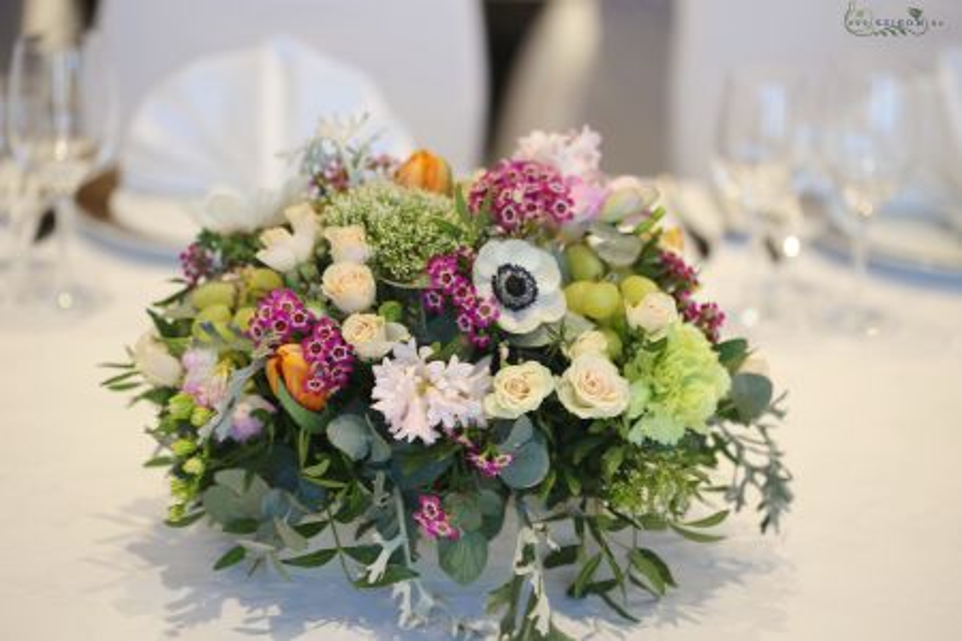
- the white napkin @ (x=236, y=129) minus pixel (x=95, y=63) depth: 23 cm
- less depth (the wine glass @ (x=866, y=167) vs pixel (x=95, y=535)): pixel (x=95, y=535)
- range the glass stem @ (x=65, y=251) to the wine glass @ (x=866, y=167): 60 cm
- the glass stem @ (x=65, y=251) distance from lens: 146 cm
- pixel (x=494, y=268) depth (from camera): 99 cm
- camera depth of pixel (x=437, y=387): 96 cm
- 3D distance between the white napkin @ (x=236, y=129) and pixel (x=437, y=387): 75 cm
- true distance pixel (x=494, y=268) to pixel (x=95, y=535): 28 cm
